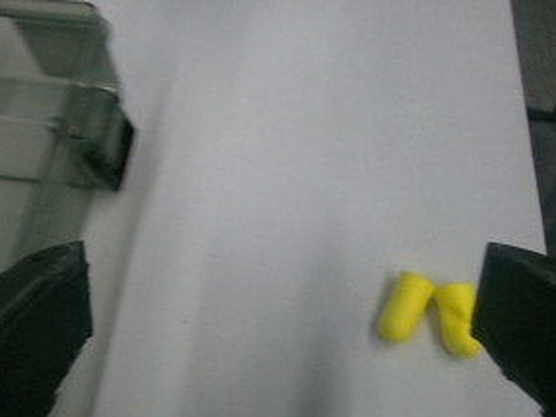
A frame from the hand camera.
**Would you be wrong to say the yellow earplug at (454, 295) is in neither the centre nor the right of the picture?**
yes

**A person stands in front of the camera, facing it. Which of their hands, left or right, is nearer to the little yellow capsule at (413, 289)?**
left

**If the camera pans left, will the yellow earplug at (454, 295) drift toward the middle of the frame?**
no

